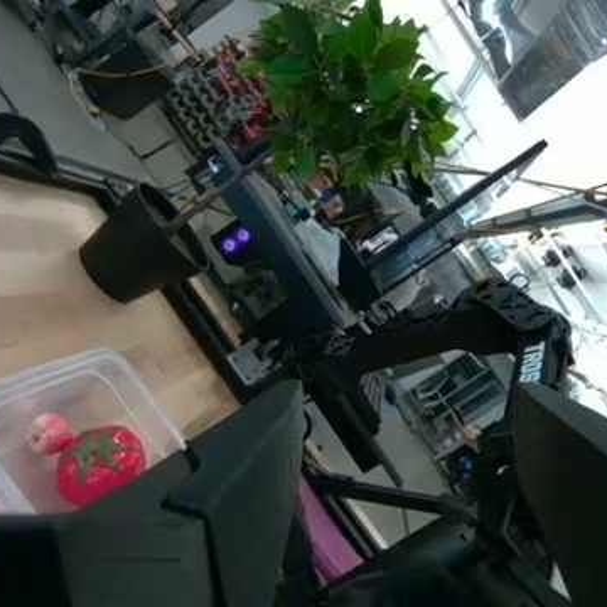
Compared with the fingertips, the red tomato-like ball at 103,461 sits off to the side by 18.5 cm left.
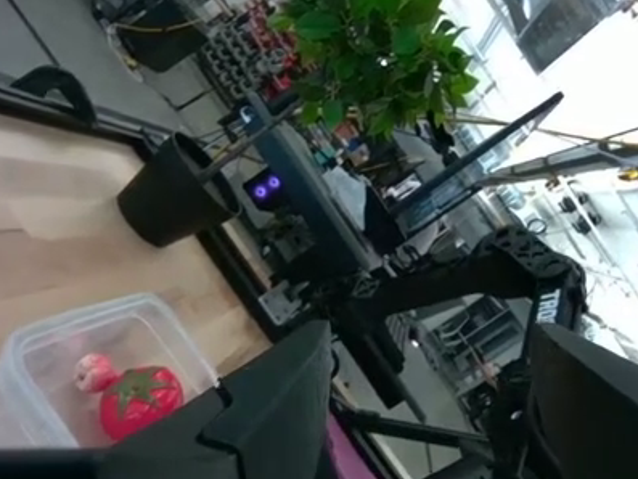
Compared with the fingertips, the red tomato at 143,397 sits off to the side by 18.3 cm left.
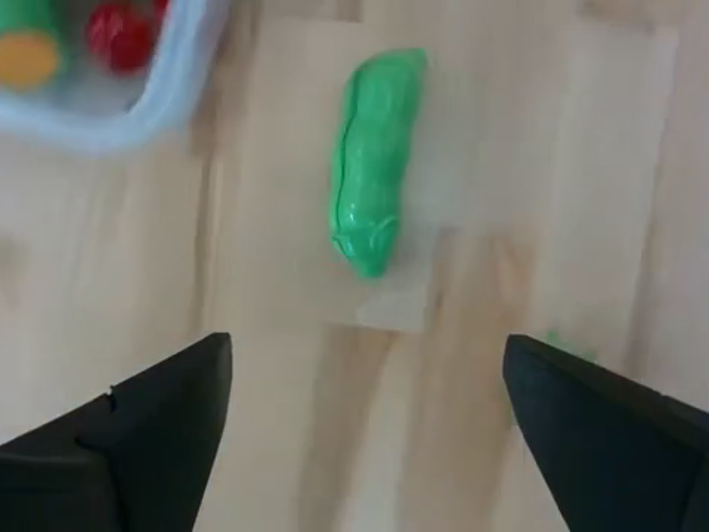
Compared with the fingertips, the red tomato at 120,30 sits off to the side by 9.9 cm left.
